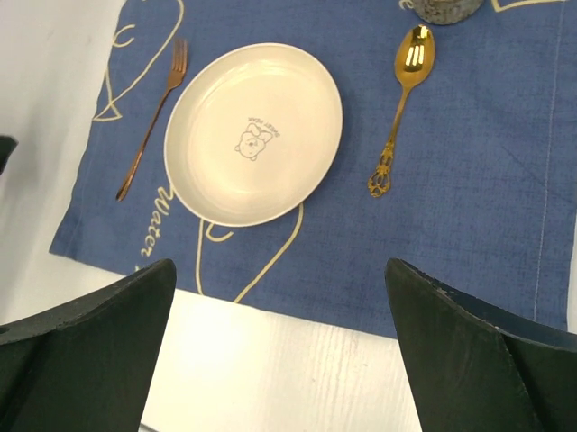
Where in the image can you see a blue cloth?
[469, 225]
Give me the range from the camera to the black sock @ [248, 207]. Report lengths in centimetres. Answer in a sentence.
I can't tell, because I don't see any black sock.
At which pixel can you see a plate, and how far away, in centimetres?
[270, 91], 38.1 centimeters
Any tiny bear drawing in view? Return a boolean.
True
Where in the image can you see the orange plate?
I can't answer that: there isn't an orange plate in the photo.
